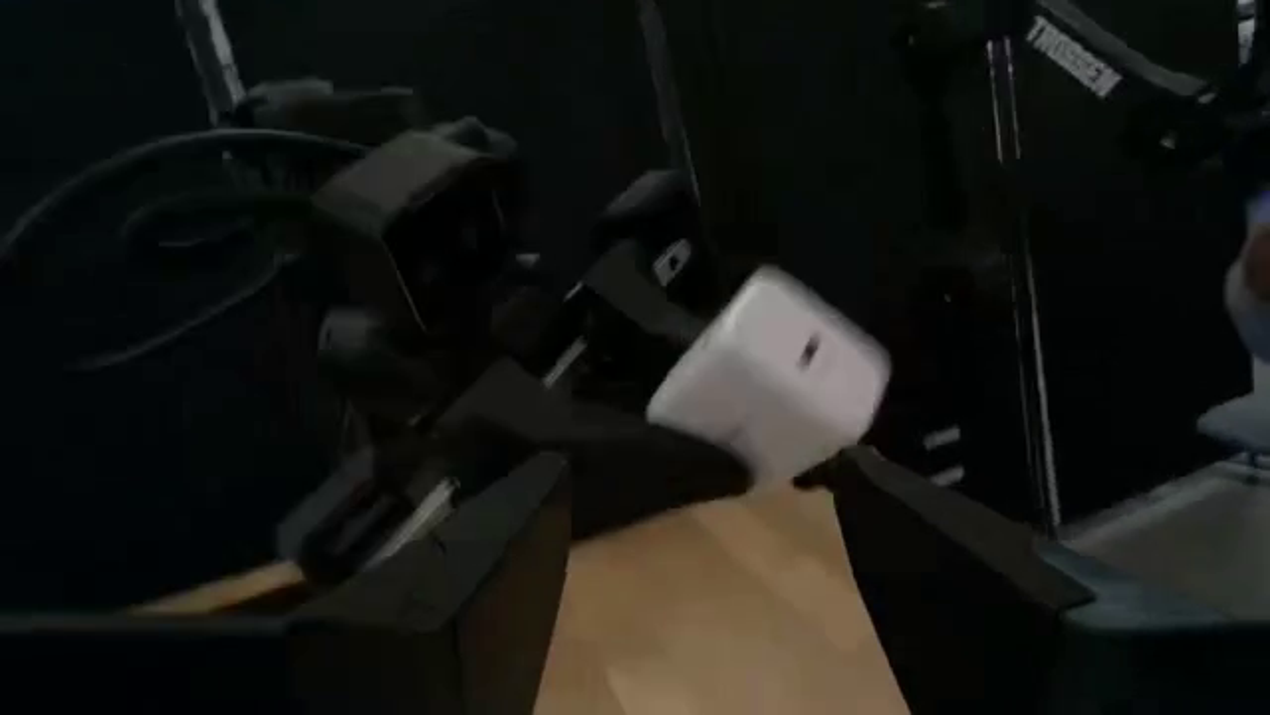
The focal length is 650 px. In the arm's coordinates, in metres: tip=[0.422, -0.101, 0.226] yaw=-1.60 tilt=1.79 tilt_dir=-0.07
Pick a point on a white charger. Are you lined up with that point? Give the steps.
White charger: pixel (774, 388)
Spot straight below the gripper: below the picture
Offset right in the picture ≈ 0.023 m
Offset up in the picture ≈ 0.044 m
Picture right, in the arm's axes = (cos(yaw), sin(yaw)) = (cos(-1.60), sin(-1.60)) = (-0.029, -1.000)
Picture up, in the arm's axes = (-sin(yaw), cos(yaw)) = (1.000, -0.029)
Move = offset right × picture right + offset up × picture up = 0.023 × (-0.029, -1.000) + 0.044 × (1.000, -0.029) = (0.043, -0.024) m
Target = tip + move = (0.422, -0.101) + (0.043, -0.024) = (0.465, -0.125) m
Length of the move = √(0.043² + (-0.024)²) = 0.049 m
Lined up (within 0.02 m)? 0.049 ≥ 0.02, so no
